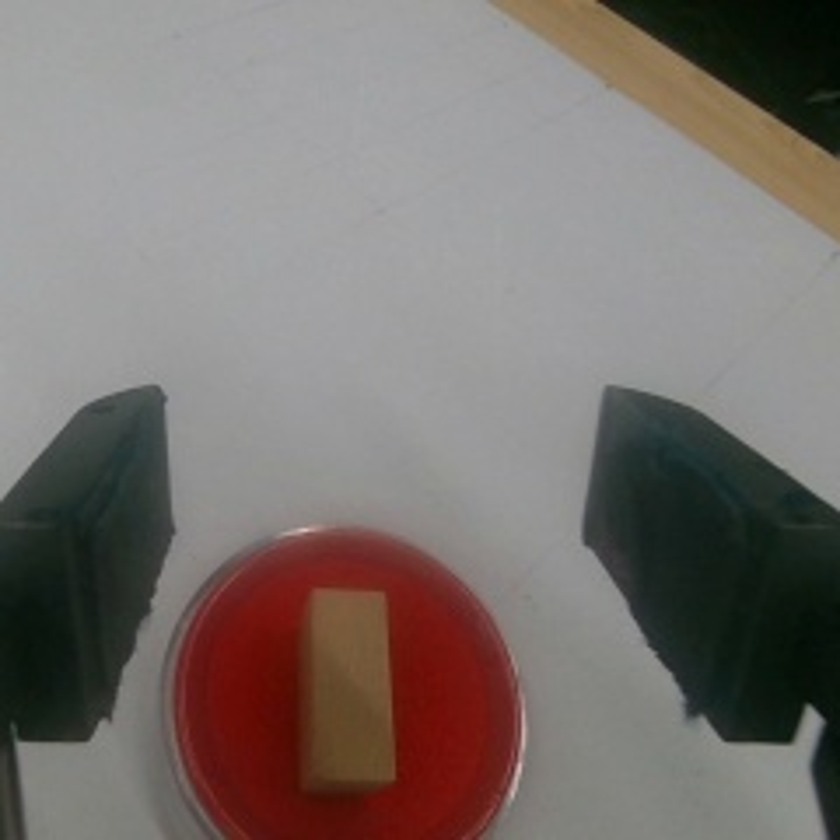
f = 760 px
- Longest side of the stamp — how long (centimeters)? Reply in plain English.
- Looks like 3.6 centimetres.
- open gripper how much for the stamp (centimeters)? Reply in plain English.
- Maybe 1.6 centimetres.
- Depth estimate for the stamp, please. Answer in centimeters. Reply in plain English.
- Its depth is about 13.9 centimetres.
